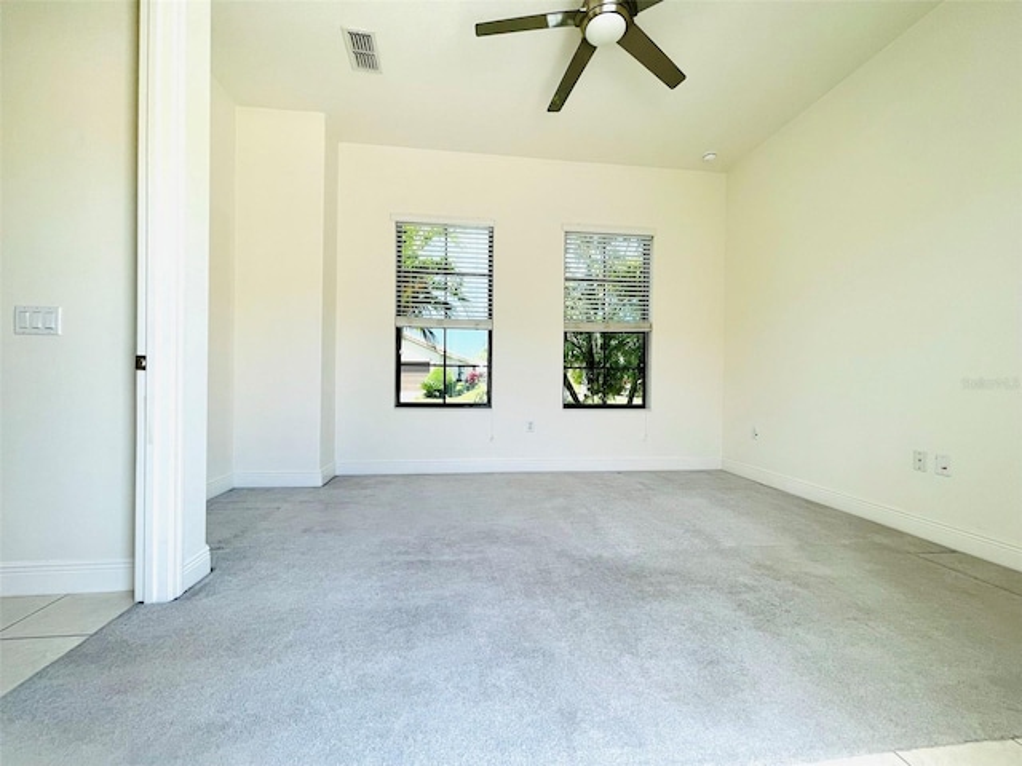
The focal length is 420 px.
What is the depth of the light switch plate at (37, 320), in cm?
167.7
